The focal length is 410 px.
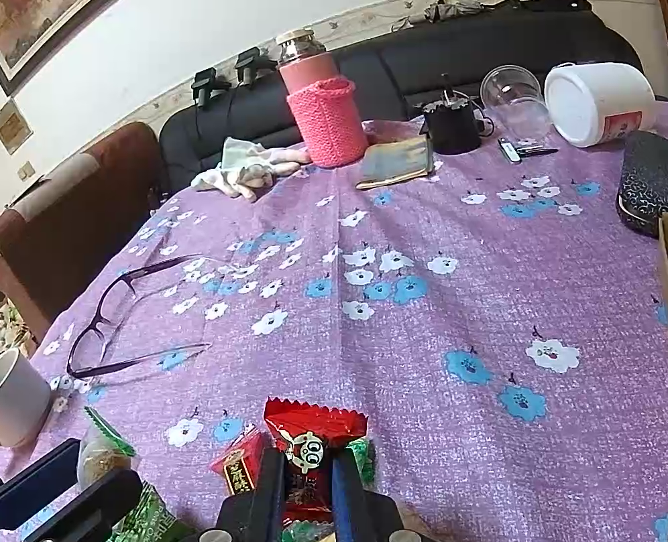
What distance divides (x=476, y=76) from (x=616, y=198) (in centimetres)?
113.3

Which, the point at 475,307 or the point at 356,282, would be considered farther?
the point at 356,282

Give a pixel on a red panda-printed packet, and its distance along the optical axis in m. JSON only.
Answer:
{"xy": [312, 433], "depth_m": 0.109}

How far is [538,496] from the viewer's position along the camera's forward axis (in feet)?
0.437

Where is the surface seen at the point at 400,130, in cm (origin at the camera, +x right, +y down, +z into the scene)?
(9.0, -19.3, 53.3)

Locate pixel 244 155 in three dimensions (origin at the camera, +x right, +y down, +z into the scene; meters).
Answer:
(-0.135, -0.185, 0.620)

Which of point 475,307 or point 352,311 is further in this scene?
point 352,311

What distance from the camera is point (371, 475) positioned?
167 millimetres

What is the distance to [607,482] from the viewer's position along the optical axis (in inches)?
4.95

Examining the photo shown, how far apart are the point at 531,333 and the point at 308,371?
0.427ft

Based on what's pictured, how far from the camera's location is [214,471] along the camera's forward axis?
7.81 inches

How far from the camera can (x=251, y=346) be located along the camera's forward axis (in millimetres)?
277

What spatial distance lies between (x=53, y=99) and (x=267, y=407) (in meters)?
2.358

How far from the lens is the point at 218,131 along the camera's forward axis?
1.480m

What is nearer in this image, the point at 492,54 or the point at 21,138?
the point at 492,54

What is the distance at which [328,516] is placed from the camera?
10.2 cm

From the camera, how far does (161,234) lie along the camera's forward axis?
544 millimetres

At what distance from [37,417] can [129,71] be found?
183.5 centimetres
